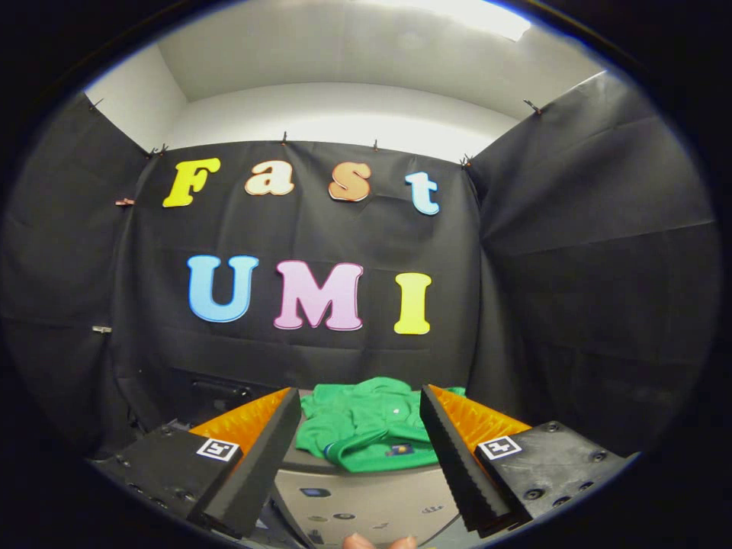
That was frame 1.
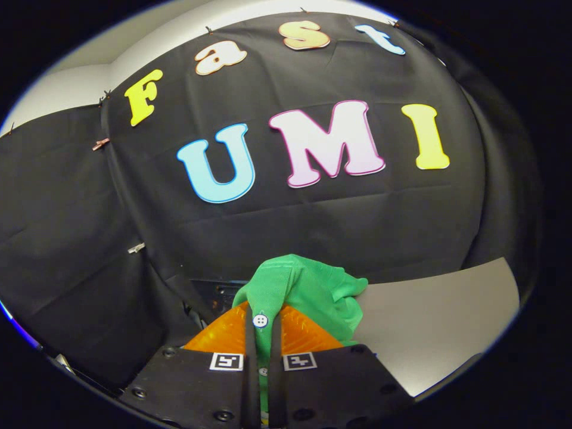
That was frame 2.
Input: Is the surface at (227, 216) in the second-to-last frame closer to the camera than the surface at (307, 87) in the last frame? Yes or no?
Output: No
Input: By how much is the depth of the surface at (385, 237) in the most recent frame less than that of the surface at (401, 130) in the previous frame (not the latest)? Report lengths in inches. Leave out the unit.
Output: 20.4
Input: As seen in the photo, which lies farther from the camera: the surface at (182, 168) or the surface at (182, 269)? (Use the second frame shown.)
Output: surface at (182, 269)
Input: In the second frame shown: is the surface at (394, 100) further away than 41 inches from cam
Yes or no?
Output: No
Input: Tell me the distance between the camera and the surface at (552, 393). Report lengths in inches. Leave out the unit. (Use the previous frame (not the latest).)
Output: 21.3
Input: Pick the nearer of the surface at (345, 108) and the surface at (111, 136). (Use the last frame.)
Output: surface at (345, 108)
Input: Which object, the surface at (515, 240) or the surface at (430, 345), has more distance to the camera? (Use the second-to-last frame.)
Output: surface at (430, 345)
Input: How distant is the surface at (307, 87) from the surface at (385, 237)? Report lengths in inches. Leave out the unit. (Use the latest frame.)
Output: 28.0
